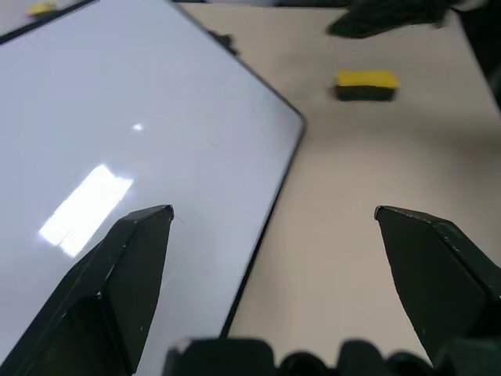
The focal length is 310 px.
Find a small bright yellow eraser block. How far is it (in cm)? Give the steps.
Location: (348, 77)
Endpoints: (336, 77), (397, 79)
Size in pixels = √((397 - 336)² + (79 - 77)²) = 61 px
True size ≈ 7.3 cm
Distance from the camera = focal length × true size / size in pixels = 310 × 7.3 / 61 = 37.1 cm
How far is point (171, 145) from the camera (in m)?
0.253
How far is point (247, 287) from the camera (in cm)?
22.3
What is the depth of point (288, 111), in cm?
37.3
